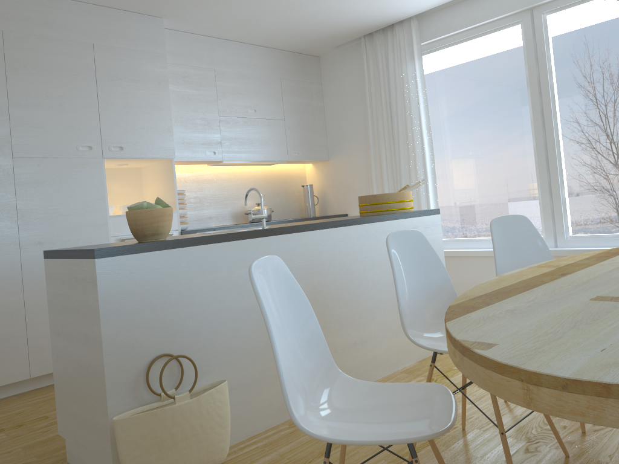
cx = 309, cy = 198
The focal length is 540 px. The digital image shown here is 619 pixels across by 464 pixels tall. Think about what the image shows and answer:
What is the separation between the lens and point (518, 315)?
1.27 metres

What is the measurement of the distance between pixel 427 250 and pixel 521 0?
2.89 m

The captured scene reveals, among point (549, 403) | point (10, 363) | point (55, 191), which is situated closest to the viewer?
point (549, 403)

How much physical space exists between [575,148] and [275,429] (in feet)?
10.1

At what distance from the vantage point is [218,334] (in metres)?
2.41

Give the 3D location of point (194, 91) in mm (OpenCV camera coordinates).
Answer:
(-1025, -951, 4764)

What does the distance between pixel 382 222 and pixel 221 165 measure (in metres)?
2.39

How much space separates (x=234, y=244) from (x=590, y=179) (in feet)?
9.65

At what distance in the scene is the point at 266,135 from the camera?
17.4 feet

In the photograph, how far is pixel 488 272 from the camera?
4583 mm

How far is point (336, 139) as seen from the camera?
5.79 m

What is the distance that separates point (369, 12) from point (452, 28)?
0.74m

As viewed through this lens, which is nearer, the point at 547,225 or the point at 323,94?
the point at 547,225

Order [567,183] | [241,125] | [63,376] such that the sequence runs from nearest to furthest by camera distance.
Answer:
[63,376] < [567,183] < [241,125]

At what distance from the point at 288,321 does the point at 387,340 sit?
1.82 metres

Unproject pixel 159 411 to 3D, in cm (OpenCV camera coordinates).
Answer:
(-57, 81, 203)

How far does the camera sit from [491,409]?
2537 millimetres

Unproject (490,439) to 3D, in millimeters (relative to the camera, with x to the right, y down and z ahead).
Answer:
(754, 1005, 2227)

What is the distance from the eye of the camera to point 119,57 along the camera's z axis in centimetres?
409

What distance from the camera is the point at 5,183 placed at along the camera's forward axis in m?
3.48

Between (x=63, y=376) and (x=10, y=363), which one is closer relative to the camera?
(x=63, y=376)

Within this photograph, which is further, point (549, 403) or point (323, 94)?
point (323, 94)

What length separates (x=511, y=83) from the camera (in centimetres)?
445
